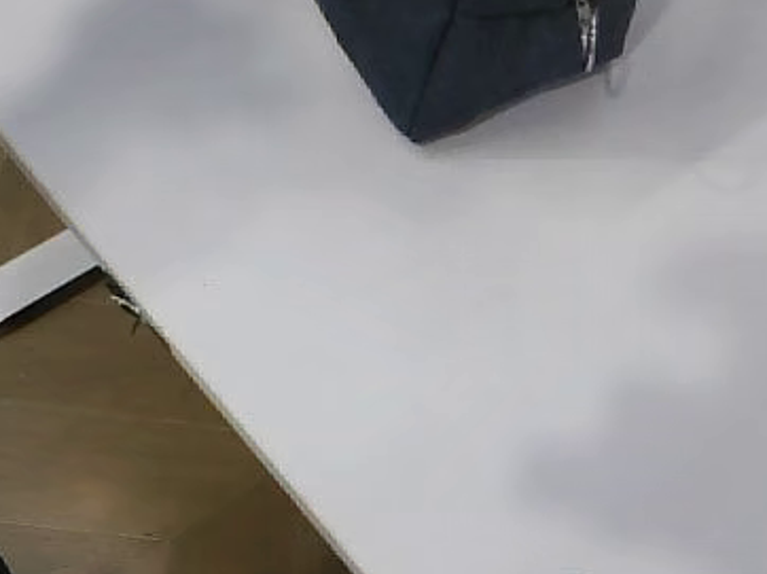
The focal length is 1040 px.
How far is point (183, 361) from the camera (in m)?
0.458
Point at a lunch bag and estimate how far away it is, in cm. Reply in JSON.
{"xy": [477, 34], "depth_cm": 44.0}
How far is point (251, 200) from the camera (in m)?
0.485
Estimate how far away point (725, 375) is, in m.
0.479
